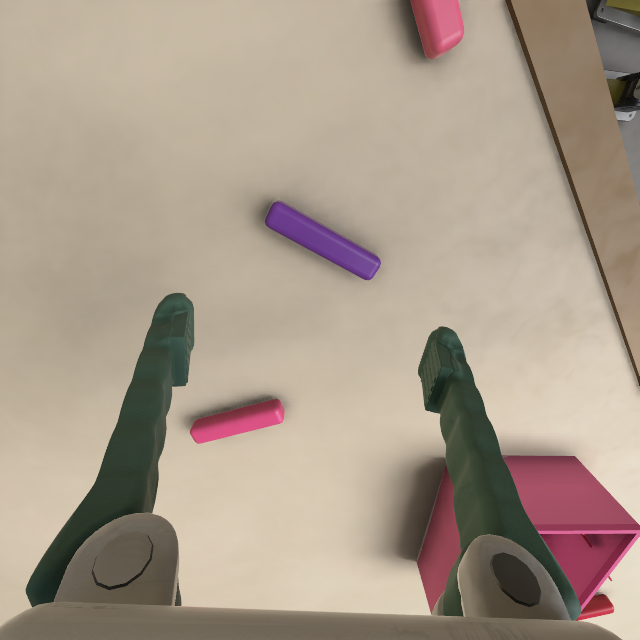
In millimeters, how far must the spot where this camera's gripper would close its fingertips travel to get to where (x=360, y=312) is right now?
132

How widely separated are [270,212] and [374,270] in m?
0.09

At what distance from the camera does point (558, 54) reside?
218 millimetres

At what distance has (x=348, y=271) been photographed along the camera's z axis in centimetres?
28.4

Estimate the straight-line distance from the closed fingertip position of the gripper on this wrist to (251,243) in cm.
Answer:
13.0

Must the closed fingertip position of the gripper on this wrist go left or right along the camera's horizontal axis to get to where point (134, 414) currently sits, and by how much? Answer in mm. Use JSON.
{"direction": "left", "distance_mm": 50}

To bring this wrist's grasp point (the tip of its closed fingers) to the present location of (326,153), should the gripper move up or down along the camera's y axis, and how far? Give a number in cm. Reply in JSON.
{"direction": "up", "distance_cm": 13.6}

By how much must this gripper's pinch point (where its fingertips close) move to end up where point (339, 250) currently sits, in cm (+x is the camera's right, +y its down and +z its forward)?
(2.0, -6.4, 7.7)

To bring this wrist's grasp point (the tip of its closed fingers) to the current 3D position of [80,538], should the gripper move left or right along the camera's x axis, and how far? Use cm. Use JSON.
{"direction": "left", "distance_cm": 4.3}

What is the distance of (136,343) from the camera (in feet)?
1.00

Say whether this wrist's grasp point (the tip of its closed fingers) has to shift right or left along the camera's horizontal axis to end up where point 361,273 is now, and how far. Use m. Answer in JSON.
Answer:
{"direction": "right", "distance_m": 0.038}

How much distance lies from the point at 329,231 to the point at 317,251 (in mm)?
18

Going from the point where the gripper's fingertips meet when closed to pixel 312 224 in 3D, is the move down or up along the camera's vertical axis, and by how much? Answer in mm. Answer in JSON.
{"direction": "up", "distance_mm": 82}

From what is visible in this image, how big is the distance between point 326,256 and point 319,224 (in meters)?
0.03

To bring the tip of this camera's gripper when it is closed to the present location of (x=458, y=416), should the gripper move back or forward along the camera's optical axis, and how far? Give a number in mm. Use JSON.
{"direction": "back", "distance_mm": 56}

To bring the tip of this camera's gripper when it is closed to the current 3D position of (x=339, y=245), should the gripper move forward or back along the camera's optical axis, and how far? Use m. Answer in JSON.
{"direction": "forward", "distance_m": 0.075}

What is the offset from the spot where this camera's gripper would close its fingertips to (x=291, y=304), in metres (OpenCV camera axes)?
(-0.022, -0.023, 0.118)

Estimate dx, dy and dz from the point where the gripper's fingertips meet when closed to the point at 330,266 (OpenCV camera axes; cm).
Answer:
(1.3, -5.6, 10.4)

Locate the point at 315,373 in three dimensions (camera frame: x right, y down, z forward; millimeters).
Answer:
(-5, 55, 329)

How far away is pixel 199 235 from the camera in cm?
26.6
